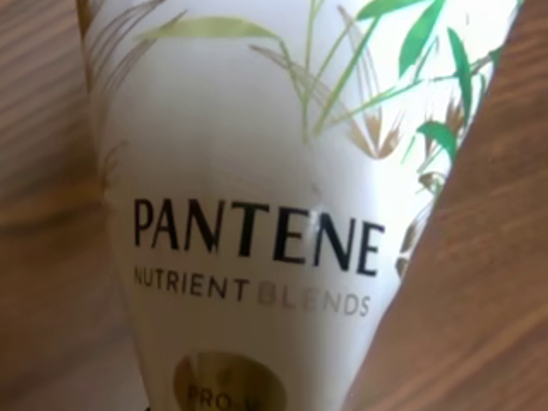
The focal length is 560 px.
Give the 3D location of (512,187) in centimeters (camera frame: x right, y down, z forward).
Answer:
(12.7, -0.9, 31.3)

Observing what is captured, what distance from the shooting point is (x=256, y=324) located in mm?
64

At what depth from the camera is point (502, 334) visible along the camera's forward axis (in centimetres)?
31.5

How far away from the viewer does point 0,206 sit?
236mm

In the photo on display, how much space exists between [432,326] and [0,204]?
22.5 centimetres

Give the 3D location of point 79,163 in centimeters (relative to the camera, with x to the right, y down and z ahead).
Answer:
(-8.8, -1.9, 24.6)

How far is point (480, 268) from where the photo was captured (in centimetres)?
30.9

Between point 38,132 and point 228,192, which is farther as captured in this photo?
point 38,132

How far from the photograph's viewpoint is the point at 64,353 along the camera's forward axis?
246 millimetres

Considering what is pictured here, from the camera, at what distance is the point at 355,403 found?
29.1 cm

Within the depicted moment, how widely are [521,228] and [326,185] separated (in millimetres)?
282

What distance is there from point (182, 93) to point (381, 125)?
0.024m

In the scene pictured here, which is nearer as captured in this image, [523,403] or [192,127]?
[192,127]

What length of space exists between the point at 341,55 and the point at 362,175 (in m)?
0.014

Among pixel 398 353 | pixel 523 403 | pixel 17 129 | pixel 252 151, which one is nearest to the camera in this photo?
pixel 252 151

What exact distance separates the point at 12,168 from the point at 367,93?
0.212 metres

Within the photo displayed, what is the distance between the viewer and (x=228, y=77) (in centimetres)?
6.5

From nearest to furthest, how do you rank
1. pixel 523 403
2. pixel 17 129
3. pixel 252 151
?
1. pixel 252 151
2. pixel 17 129
3. pixel 523 403

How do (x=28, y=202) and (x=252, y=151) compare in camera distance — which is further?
(x=28, y=202)

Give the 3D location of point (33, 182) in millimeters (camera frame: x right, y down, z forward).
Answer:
(-108, -10, 240)

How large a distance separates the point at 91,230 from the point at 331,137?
205mm

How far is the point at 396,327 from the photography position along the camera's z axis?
296 millimetres

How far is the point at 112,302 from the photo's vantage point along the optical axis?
252 millimetres
